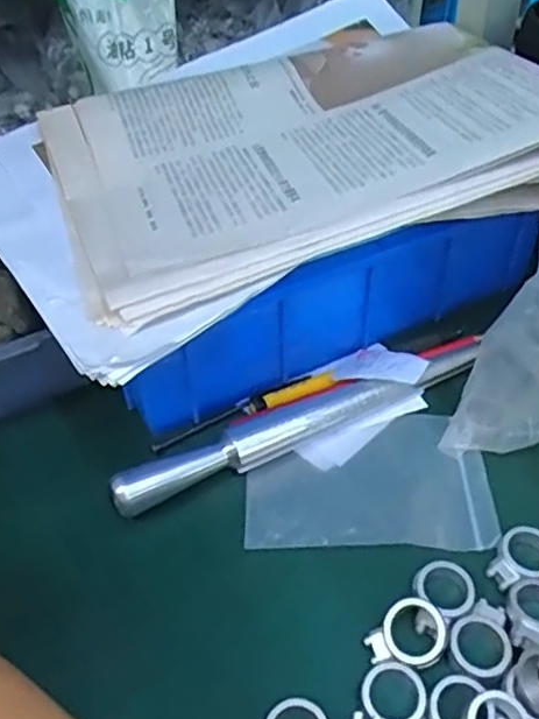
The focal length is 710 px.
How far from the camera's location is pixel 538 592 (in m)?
0.317

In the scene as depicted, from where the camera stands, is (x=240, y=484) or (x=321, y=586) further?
(x=240, y=484)

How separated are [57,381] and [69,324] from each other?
9.0 centimetres

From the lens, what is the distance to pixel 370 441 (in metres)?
0.382

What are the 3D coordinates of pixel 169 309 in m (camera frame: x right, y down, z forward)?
(-0.044, -0.022, 0.312)

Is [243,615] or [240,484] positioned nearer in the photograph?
[243,615]

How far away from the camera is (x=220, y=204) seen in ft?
1.169

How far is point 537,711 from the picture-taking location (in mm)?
281

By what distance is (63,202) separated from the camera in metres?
0.381

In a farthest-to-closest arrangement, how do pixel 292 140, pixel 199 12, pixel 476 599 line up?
1. pixel 199 12
2. pixel 292 140
3. pixel 476 599

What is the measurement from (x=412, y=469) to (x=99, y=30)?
54.28 inches

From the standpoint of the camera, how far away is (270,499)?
1.195 ft

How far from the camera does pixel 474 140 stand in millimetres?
349

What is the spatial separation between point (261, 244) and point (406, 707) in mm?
205

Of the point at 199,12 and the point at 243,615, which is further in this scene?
the point at 199,12

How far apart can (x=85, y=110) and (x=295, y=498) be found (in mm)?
260

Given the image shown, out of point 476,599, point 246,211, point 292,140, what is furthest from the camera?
point 292,140

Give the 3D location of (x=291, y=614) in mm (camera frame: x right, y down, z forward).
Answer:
(10, 112, 317)

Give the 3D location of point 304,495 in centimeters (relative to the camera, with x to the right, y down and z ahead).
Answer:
(1.8, 6.9, 36.4)

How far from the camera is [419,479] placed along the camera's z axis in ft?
1.210

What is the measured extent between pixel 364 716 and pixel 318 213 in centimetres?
21.5

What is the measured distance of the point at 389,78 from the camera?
42.9 cm

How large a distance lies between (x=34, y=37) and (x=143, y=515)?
67.85 inches
